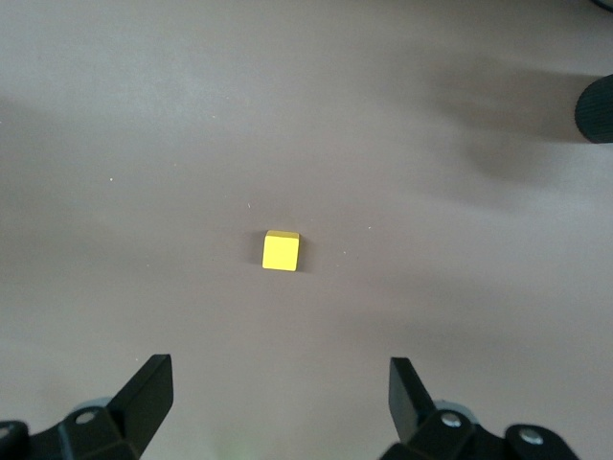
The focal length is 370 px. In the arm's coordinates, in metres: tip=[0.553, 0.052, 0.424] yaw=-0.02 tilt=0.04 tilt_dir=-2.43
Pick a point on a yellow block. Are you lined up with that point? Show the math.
Yellow block: pixel (280, 243)
Where the gripper would land: (308, 229)
Error right in the image ≈ -0.042 m
Error up in the image ≈ -0.015 m
Image right, in the arm's axes = (cos(yaw), sin(yaw)) = (cos(-0.02), sin(-0.02)) = (1.000, -0.020)
Image up, in the arm's axes = (-sin(yaw), cos(yaw)) = (0.020, 1.000)
Move = error right × image right + error up × image up = -0.042 × (1.000, -0.020) + (-0.015) × (0.020, 1.000) = (-0.042, -0.014) m
Goal = tip + move = (0.553, 0.052) + (-0.042, -0.014) = (0.511, 0.038) m
Length of the move = √((-0.042)² + (-0.014)²) = 0.044 m
Lined up (within 0.02 m)? 0.044 ≥ 0.02, so no
